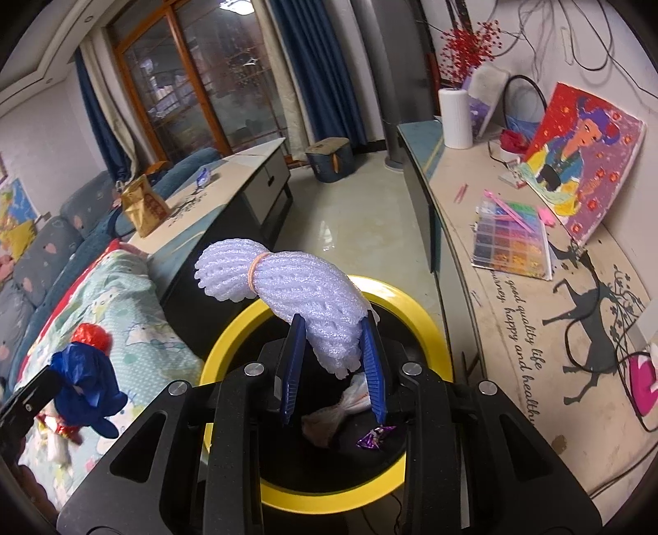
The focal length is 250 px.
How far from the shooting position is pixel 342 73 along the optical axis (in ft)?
4.72

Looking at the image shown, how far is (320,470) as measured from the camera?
30.4 cm

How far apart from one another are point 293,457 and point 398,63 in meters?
1.75

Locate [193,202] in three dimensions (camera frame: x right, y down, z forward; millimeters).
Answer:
(-623, -274, 1031)

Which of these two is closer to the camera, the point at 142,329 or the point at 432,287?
the point at 142,329

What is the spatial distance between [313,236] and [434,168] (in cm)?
78.5

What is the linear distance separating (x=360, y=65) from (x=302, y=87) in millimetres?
469

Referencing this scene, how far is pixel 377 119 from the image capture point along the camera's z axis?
1742 mm

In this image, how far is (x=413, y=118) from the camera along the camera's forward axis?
1.36 metres

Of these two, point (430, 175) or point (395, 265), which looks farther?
point (395, 265)

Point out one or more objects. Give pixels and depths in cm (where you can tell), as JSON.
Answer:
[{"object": "bench", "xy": [514, 313], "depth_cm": 27.8}, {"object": "bin", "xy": [350, 408], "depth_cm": 36.3}, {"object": "painting", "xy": [584, 157]}]

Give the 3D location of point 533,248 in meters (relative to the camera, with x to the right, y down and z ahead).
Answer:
(0.336, -0.023, 0.316)

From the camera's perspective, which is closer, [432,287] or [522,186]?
[522,186]

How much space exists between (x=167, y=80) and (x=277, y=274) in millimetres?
2922

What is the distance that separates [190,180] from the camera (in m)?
1.44

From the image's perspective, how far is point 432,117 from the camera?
4.536 ft

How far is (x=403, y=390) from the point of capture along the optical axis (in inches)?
2.78

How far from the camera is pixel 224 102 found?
193.4cm
